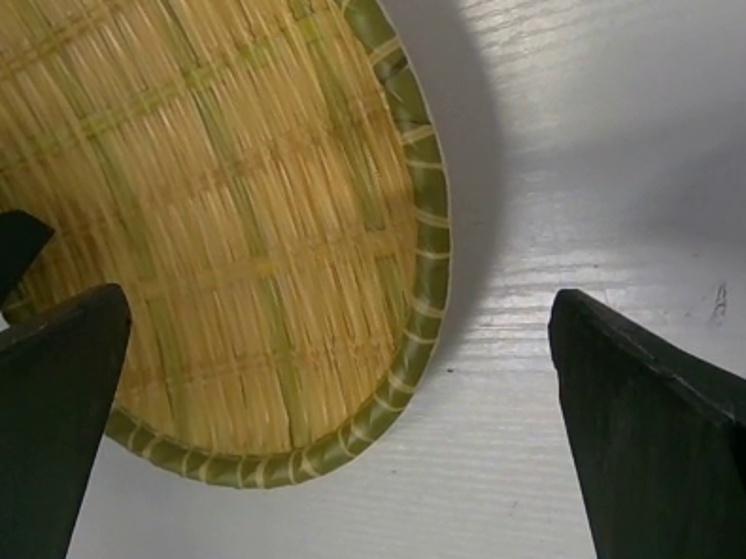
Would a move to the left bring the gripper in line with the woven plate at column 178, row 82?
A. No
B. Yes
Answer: B.
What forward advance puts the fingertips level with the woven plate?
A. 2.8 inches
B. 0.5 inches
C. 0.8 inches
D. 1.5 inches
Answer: A.
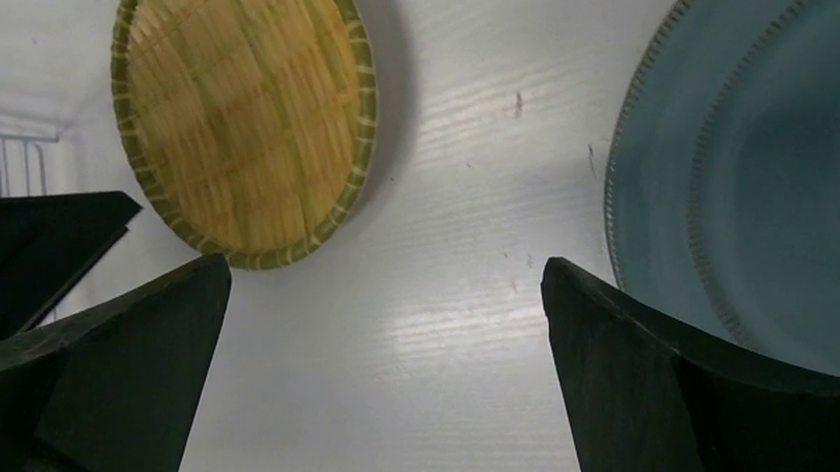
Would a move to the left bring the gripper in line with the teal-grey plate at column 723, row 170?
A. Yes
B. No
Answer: B.
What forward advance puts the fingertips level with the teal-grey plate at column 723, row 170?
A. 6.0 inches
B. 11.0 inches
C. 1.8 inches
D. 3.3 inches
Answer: C.
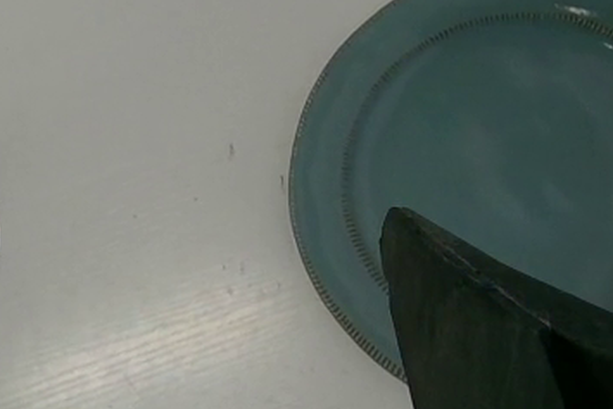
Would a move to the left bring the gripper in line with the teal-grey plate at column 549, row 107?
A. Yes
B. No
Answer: B.
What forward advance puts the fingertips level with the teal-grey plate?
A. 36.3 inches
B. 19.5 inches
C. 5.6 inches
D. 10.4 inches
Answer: C.
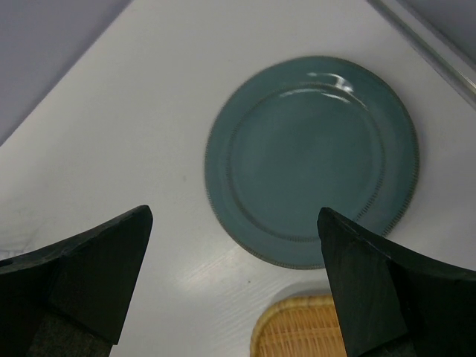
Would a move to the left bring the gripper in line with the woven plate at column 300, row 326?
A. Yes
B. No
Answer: B.
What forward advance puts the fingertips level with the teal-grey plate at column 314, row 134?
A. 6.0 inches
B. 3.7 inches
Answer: A.
